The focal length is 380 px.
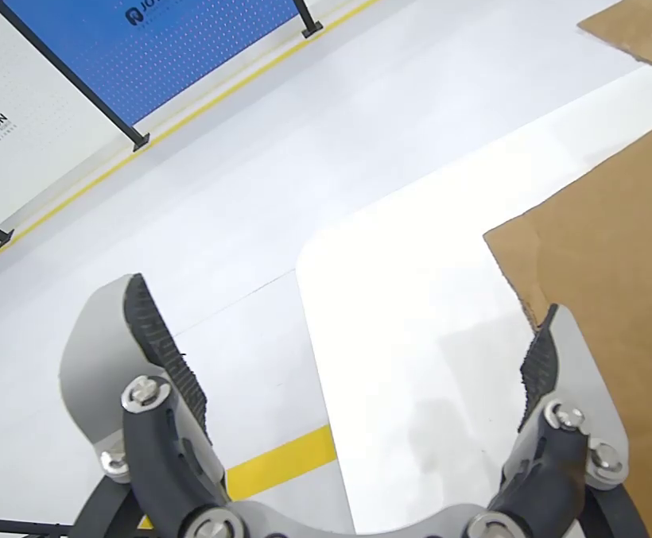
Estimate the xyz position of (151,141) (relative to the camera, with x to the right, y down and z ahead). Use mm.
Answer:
(-1195, -876, 2707)

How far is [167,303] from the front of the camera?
164.4 cm

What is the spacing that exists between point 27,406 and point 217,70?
7.455 ft

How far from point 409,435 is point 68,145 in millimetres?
3246

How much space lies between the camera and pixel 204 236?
1791 millimetres

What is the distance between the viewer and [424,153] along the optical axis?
4.766 ft

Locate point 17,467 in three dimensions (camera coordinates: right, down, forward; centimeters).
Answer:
(-123.9, 79.2, 148.5)

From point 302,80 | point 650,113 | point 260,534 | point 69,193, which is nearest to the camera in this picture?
point 260,534

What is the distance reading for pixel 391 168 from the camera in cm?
149.2

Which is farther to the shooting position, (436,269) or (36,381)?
(36,381)

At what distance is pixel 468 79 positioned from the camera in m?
1.575

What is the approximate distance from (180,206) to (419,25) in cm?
156.6

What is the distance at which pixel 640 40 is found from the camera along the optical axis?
20.7 cm

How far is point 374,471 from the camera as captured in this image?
0.279 metres

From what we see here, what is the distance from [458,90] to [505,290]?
1.514 meters

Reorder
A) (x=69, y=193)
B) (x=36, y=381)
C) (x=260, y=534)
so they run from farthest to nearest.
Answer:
(x=69, y=193) > (x=36, y=381) > (x=260, y=534)

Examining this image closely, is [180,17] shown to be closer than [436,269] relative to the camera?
No

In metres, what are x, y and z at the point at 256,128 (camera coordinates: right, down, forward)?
(-0.377, -0.764, 2.136)

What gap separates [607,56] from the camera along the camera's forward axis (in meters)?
1.314

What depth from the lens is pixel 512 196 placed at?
37.0cm

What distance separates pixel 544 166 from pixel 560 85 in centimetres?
128.6

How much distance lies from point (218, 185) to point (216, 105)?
87.4cm

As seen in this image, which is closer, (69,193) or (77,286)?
(77,286)
